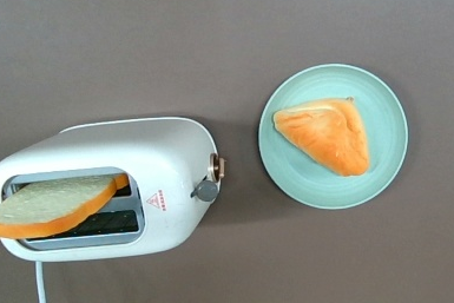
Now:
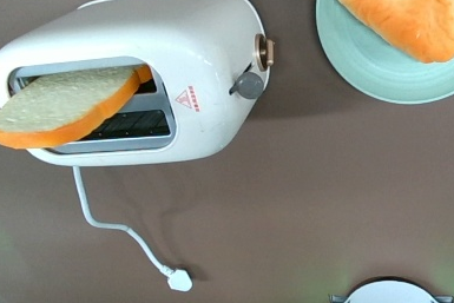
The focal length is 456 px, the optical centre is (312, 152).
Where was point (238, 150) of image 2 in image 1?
[189, 253]
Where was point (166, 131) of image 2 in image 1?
[135, 228]
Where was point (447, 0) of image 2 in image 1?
[357, 129]
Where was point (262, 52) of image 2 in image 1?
[215, 167]
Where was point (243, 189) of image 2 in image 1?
[191, 290]
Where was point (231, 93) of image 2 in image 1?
[192, 197]
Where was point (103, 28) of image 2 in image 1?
[92, 146]
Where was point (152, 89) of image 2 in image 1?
[127, 193]
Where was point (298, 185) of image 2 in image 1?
[242, 285]
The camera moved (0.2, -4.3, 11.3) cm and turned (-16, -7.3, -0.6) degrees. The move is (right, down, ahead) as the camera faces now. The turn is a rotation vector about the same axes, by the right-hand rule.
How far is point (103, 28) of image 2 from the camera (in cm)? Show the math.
Match in image 1: (92, 146)
Lens distortion: small
With the camera's turn undone = (92, 146) rotated by (16, 7.3, 0.6) degrees = (153, 16)
Parallax in x = 153 - 103 = 50 px
Pixels from centre = 153 - 312 = -159 px
Depth = (focal length · move right - pixels from centre · move ahead) / parallax = (456 · 0.2 - (-159) · 11.3) / 50 = (91.2 - (-1796.7)) / 50 = 1887.9 / 50 = 37.8 cm
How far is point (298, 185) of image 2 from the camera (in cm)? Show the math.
Match in image 1: (242, 285)
Lens distortion: small
With the camera's turn undone = (242, 285) rotated by (16, 7.3, 0.6) degrees = (302, 153)
Parallax in y = 153 - 185 = -32 px
Pixels from centre = 153 - 152 = 1 px
Depth = (focal length · move down - pixels from centre · move ahead) / parallax = (456 · (-4.3) - 1 · 11.3) / (-32) = (-1960.8 - 11.3) / (-32) = -1972.1 / (-32) = 61.6 cm
